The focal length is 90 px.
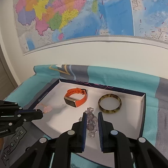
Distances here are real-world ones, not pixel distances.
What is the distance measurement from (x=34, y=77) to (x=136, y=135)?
0.57 metres

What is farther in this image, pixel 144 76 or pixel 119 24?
pixel 144 76

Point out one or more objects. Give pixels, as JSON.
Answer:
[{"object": "mottled bangle", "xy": [109, 103]}, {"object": "orange watch", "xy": [76, 97]}, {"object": "clear crystal bead bracelet", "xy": [91, 124]}, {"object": "thin pink bracelet", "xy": [45, 108]}]

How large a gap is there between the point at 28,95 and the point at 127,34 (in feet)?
1.45

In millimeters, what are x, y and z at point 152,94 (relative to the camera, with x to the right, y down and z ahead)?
(219, 29, 229)

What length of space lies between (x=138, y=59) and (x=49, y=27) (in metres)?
0.39

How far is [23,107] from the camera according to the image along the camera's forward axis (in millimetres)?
296

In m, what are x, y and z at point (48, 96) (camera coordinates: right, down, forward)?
(-0.122, 0.040, 0.296)

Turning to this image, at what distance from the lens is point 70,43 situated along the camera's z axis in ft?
1.11

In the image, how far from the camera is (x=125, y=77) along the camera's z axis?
10.61 inches

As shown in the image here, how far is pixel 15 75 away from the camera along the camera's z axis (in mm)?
1129

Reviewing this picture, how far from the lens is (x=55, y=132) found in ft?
0.63

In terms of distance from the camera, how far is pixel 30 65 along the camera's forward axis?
2.130 feet

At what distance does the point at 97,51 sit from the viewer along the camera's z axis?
0.30 metres

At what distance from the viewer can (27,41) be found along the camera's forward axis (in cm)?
48.9

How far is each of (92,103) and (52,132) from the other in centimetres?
13.1

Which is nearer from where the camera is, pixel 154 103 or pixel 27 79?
pixel 154 103

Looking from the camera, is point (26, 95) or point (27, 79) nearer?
point (26, 95)
